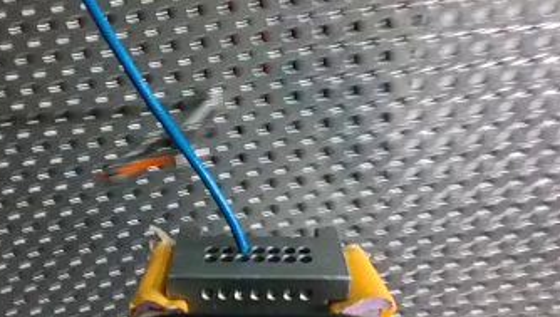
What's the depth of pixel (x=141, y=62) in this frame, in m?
approximately 0.329m

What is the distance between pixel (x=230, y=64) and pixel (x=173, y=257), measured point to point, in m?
approximately 0.238m

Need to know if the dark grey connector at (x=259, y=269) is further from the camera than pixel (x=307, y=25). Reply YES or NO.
NO

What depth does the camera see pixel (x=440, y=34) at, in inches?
approximately 12.9in

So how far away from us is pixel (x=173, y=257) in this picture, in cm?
approximately 10.8cm

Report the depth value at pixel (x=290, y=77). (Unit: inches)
approximately 13.1in

